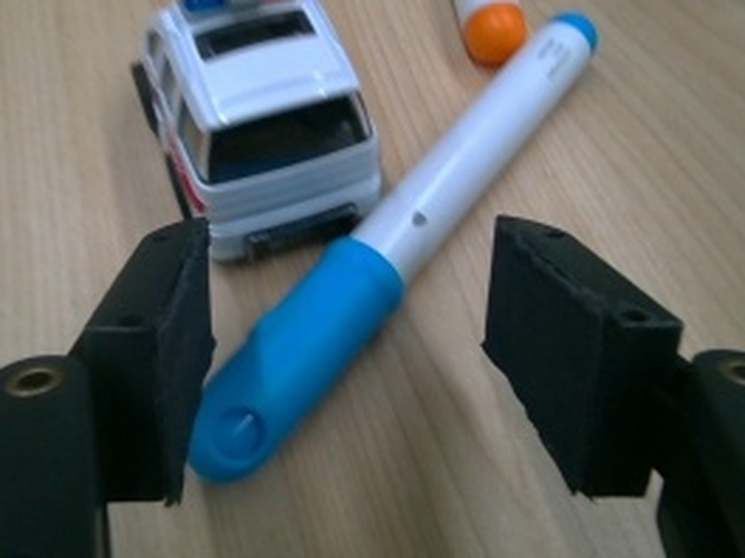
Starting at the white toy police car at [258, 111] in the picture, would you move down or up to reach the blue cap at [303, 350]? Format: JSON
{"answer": "down"}

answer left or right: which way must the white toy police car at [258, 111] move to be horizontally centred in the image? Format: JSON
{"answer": "right"}

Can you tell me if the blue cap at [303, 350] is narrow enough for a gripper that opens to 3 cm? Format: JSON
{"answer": true}

